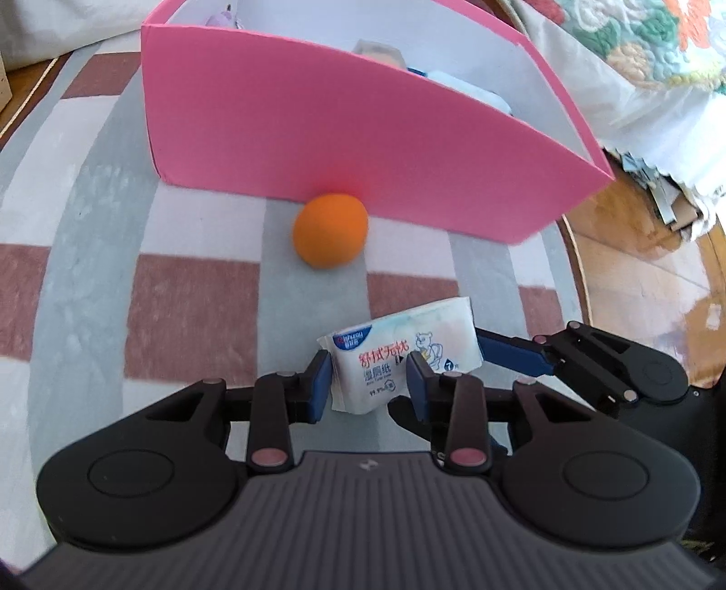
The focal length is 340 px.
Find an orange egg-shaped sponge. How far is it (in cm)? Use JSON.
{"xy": [329, 235], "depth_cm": 17.5}
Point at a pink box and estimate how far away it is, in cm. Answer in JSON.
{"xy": [340, 132], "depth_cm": 15.5}
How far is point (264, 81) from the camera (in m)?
0.122
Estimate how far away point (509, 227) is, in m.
0.246
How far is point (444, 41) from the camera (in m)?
0.281
